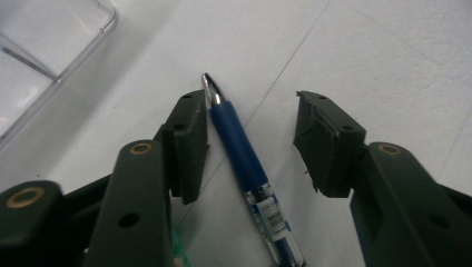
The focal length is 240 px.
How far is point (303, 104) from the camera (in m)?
0.096
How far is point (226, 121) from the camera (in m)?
0.103
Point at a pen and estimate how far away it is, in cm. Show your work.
Pixel: (248, 169)
Edges: (236, 177), (261, 166)
Apparent size = sqrt((261 - 236)^2 + (177 - 166)^2) = 27 px
True size: about 1.1 cm
Distance = focal length * true size / apparent size = 240 * 1.1 / 27 = 9.8 cm
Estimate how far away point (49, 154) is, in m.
0.103
